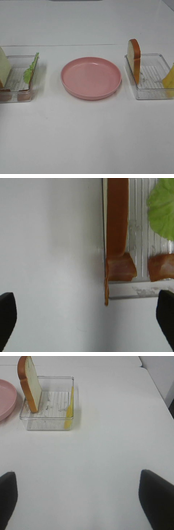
(1) Tell me the gap between the fingertips and the bread @ (29, 383). Answer in inches. Number only.
Solution: 15.3
